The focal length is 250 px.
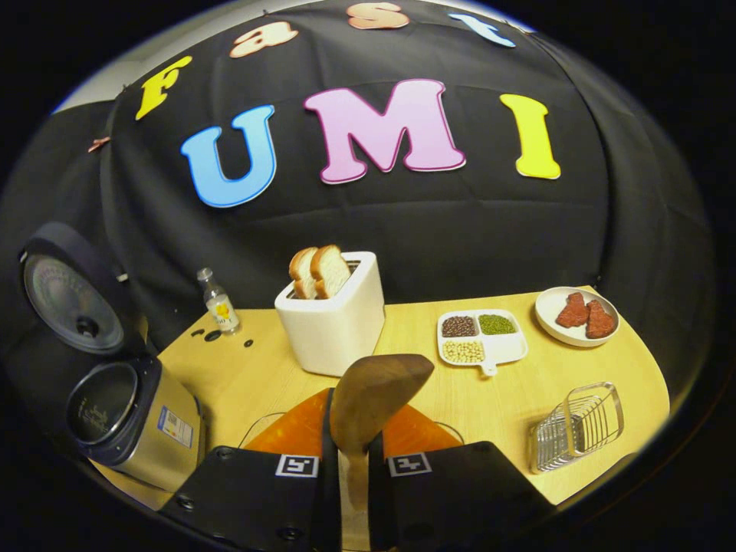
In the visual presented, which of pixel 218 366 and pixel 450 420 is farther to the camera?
pixel 218 366

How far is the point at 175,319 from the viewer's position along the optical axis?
2.320 ft

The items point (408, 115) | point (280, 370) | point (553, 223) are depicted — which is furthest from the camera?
point (553, 223)

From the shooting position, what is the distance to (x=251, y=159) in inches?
20.85

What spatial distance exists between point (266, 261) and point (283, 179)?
0.270 m

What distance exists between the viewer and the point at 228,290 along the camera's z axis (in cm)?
69.2

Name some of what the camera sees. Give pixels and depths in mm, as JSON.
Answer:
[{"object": "wooden spoon", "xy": [372, 399], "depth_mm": 73}]

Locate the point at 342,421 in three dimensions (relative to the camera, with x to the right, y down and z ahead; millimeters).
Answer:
(-9, 63, 78)

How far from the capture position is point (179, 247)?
0.605 meters

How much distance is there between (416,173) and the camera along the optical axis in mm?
547

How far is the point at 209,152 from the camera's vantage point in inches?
19.74

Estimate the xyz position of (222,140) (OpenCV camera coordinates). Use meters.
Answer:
(-0.393, -0.435, 0.494)

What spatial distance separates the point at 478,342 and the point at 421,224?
355 mm

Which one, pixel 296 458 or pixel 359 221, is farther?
pixel 359 221

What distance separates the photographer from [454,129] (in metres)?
0.486

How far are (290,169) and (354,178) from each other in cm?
16.9

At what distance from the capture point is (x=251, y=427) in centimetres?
28.1

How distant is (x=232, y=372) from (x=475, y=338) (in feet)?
1.598
